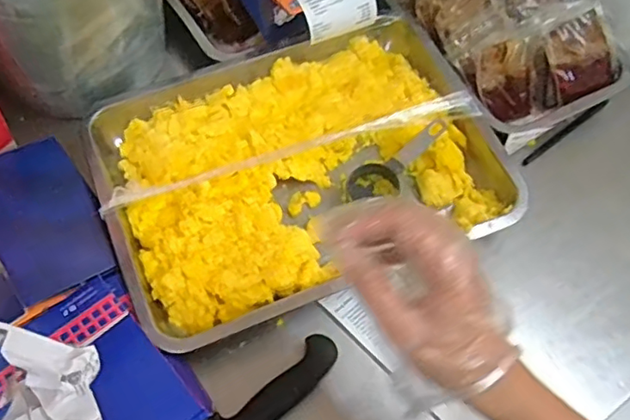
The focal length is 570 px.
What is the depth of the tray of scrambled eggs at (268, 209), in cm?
60.0
